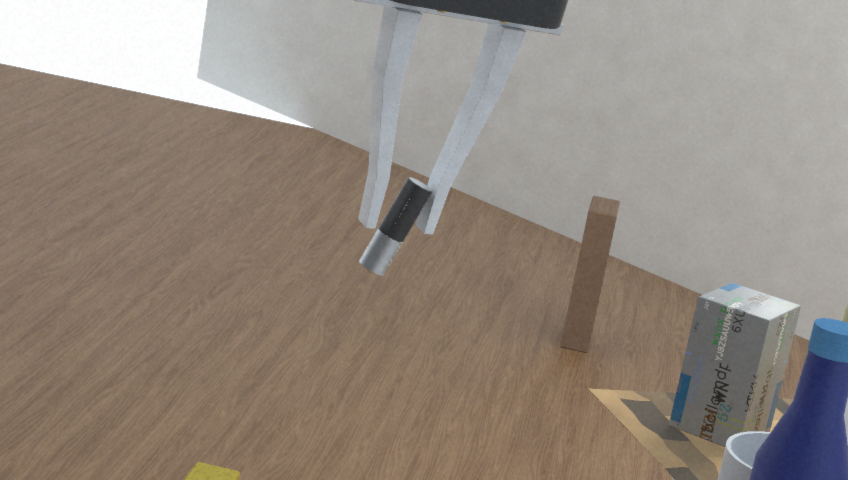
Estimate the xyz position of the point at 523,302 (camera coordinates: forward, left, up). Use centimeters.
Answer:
(443.4, -25.9, -16.2)

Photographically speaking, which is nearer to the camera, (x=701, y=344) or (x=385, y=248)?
(x=385, y=248)

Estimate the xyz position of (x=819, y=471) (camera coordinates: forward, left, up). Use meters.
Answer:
(1.034, -0.240, -0.140)

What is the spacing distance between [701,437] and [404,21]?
759 millimetres

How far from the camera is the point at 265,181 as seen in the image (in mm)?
5144

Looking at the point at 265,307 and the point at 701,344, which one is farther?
the point at 265,307

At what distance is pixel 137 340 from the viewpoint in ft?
12.120

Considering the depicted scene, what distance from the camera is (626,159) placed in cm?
495.1

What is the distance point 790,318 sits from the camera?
1.459 m

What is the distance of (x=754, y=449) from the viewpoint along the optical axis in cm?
120.8

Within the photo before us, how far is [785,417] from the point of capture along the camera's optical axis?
3.449 feet

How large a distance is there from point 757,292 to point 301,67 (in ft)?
15.007

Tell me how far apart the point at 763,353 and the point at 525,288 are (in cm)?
312.9

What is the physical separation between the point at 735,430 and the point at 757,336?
0.280 feet

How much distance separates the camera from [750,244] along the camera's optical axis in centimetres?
466.2

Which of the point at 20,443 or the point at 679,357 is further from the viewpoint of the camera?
the point at 679,357

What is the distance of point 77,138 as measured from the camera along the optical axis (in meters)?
5.246
